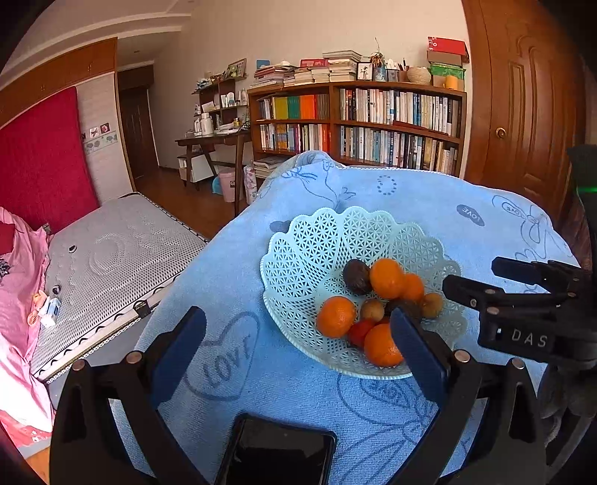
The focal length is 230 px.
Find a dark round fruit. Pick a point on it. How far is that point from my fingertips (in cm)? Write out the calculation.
Where the fingertips would meet: at (295, 304), depth ≈ 13.1 cm
Dark round fruit: at (356, 276), depth ≈ 23.1 cm
Ahead = object depth - fingertip depth = 23.1 - 13.1 = 10.0 cm
Right of the fingertips ≈ 6.3 cm
Down from the fingertips ≈ -0.1 cm
Total distance = √(ahead² + right² + down²) = √(10.0² + 6.3² + (-0.1)²) = 11.8 cm
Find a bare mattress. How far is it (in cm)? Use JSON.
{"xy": [112, 254], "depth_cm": 93.4}
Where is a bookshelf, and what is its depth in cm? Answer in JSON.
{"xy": [373, 123], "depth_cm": 118.0}
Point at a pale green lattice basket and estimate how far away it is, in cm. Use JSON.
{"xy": [317, 246], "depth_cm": 27.9}
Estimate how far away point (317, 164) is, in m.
0.385
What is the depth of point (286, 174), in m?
0.379
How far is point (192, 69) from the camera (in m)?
2.304
